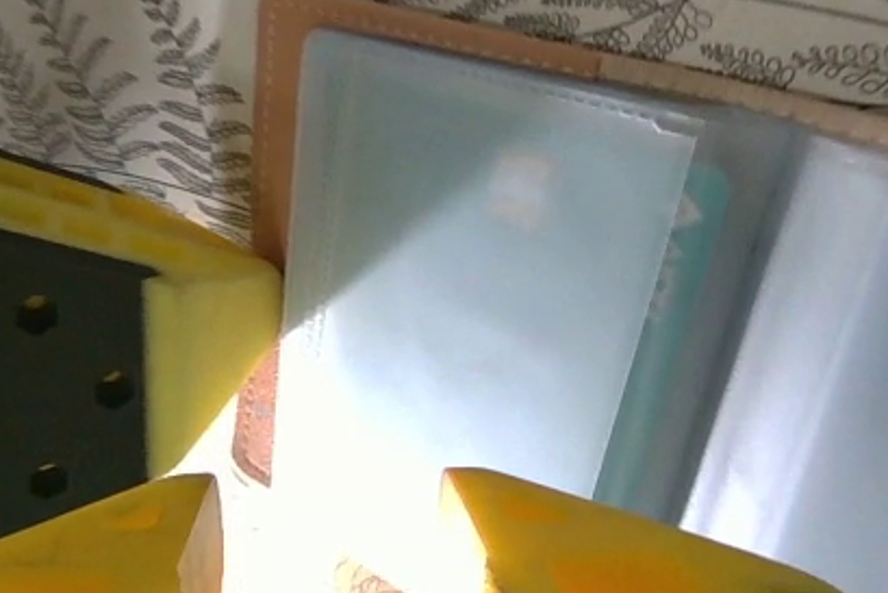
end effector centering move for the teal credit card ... right: 1.8 inches, then up: 0.0 inches
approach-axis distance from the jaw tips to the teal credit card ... 1.0 inches
